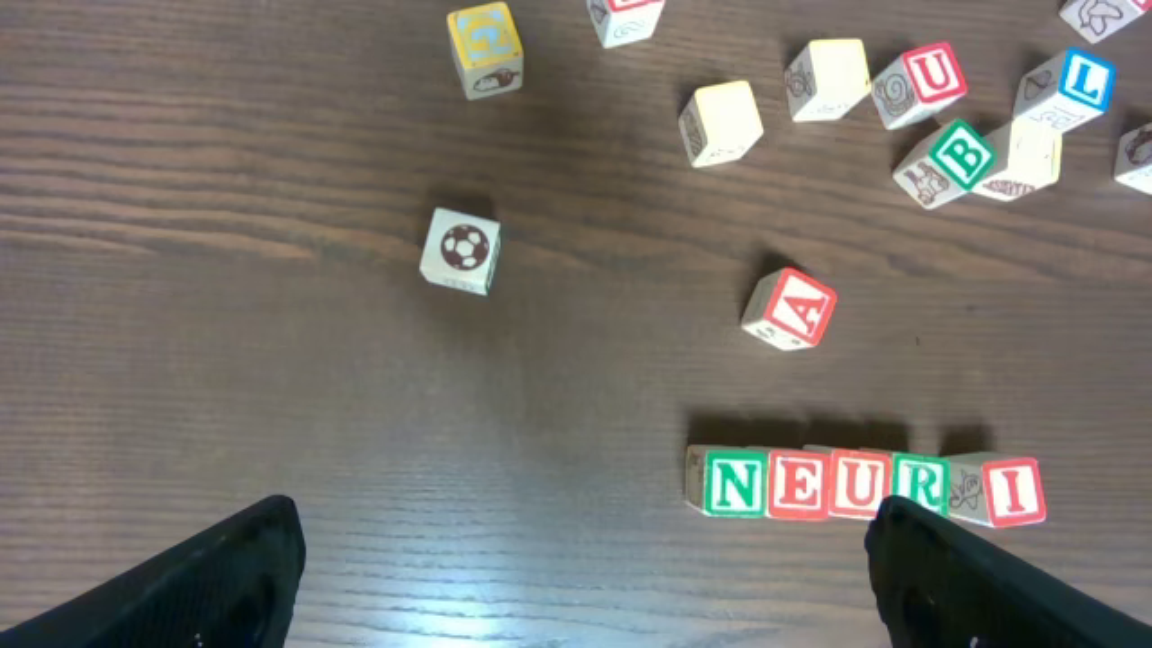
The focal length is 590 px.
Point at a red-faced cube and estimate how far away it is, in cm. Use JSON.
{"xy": [789, 308], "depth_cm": 27.8}
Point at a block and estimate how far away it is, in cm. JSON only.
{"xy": [481, 27], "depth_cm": 27.7}
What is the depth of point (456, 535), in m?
0.28
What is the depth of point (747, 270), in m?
0.31
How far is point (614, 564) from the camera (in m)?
0.28
